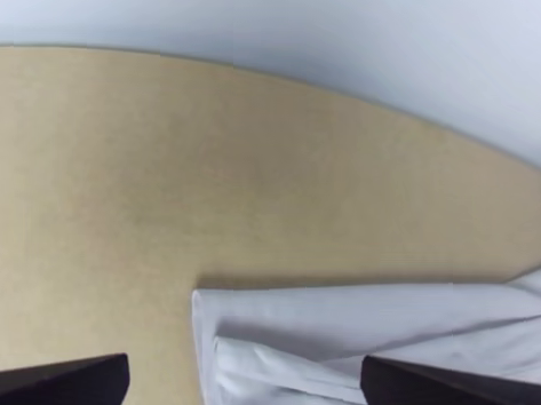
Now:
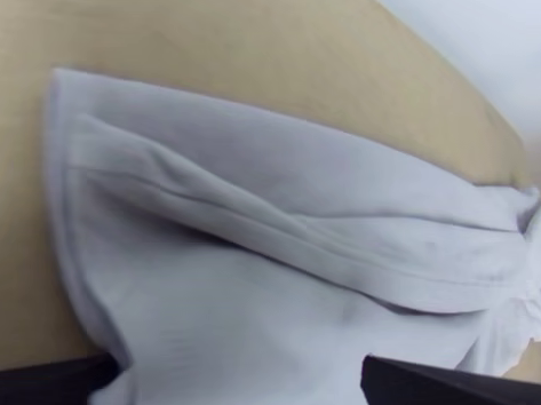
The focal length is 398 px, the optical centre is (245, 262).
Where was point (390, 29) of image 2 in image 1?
[438, 147]
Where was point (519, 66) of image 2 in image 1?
out of view
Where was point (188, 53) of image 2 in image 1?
[274, 247]
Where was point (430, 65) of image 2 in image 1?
[479, 166]
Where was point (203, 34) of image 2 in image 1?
[283, 228]
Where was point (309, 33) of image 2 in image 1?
[363, 193]
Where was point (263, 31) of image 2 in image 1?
[327, 207]
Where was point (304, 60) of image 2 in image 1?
[359, 221]
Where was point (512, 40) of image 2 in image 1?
out of view
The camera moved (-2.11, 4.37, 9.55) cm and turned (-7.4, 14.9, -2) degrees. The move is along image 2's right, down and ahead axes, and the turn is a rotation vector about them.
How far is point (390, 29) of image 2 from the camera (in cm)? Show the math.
Same point in image 1: (438, 147)
Lens distortion: too large to triangulate
Estimated depth ≈ 28.5 cm
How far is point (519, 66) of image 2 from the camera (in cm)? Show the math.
Same point in image 1: out of view, so can't triangulate
Estimated depth ≈ 47.4 cm
